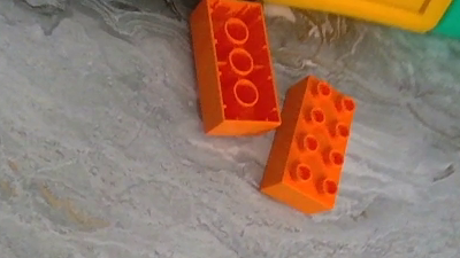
Range to the red-orange lego at [303, 171]? 213 millimetres from the camera.
How broad is the red-orange lego at [303, 171]? I'd put it at 35 millimetres.
